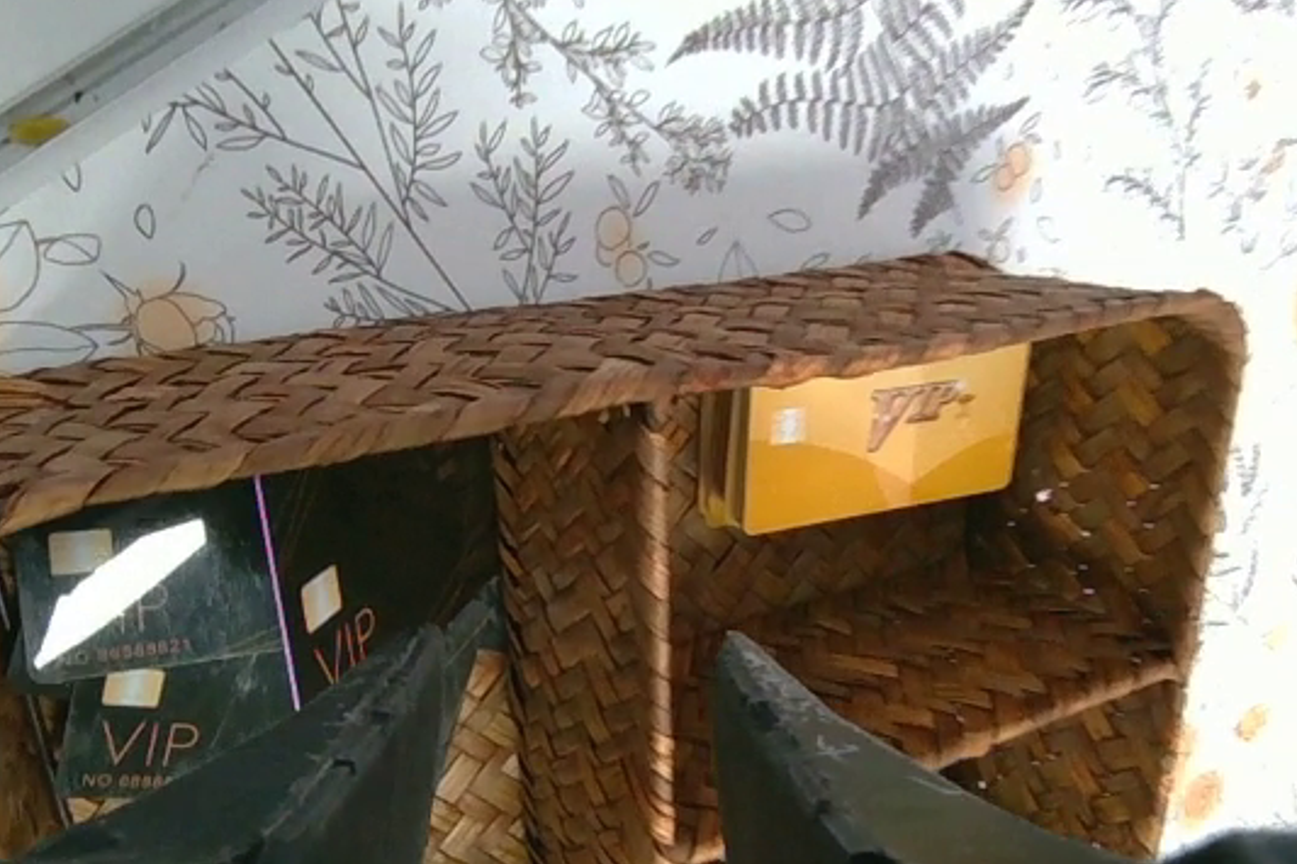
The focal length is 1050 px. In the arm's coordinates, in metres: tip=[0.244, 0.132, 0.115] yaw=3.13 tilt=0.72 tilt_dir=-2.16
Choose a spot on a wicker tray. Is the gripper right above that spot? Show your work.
Wicker tray: at (979, 619)
Where the gripper would land: (400, 500)
Error right in the image ≈ 0.154 m
Error up in the image ≈ -0.046 m
Image right, in the arm's axes = (cos(yaw), sin(yaw)) = (cos(3.13), sin(3.13)) = (-1.000, 0.012)
Image up, in the arm's axes = (-sin(yaw), cos(yaw)) = (-0.012, -1.000)
Move = error right × image right + error up × image up = 0.154 × (-1.000, 0.012) + (-0.046) × (-0.012, -1.000) = (-0.153, 0.048) m
Target = tip + move = (0.244, 0.132) + (-0.153, 0.048) = (0.091, 0.180) m
Distance to move = √((-0.153)² + 0.048²) = 0.160 m
Lined up (within 0.02 m)? 0.160 ≥ 0.02, so no
